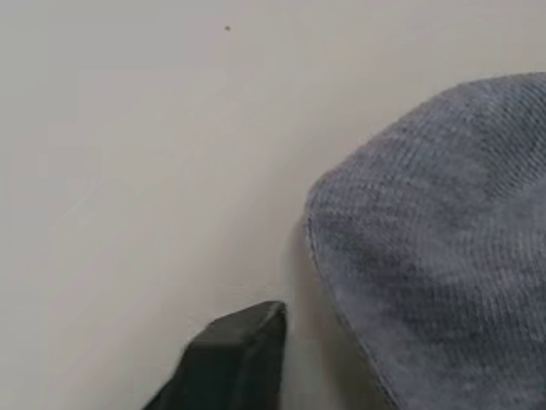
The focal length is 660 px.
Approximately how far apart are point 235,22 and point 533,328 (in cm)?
9.8

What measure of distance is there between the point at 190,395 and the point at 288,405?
35 millimetres

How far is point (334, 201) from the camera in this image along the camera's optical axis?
101 millimetres

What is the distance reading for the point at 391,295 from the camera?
0.091 meters

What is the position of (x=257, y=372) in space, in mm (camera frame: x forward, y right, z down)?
(77, -2, 19)

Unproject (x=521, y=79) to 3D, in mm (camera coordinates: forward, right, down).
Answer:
(111, 42, -22)

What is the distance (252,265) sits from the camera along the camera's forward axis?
0.364ft

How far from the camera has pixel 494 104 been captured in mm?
108

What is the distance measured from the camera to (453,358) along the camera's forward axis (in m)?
0.088

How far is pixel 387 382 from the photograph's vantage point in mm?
86

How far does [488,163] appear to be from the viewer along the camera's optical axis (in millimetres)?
105

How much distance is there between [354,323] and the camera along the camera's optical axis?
0.295 feet

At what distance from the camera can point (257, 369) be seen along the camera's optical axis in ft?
0.252

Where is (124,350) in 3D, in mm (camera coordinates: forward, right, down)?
(104, -22, 22)
